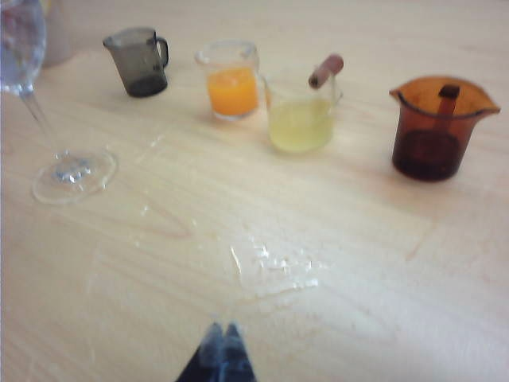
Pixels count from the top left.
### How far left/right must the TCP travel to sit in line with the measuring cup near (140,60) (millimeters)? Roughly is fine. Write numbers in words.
One hundred twenty-nine millimetres left.

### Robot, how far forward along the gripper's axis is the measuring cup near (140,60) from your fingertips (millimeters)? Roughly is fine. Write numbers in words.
Three hundred fifty millimetres.

